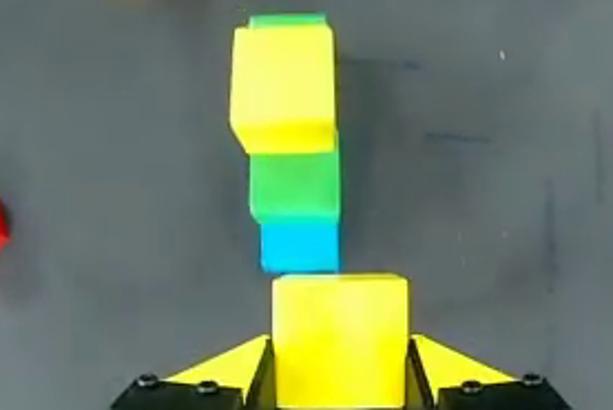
Question: I need the width of the plain yellow cube located at (339, 326). No need to be exact.
Answer: 3 centimeters

Question: Pick the nearer of the green cube located at (291, 187) and the plain yellow cube located at (339, 326).
Answer: The plain yellow cube

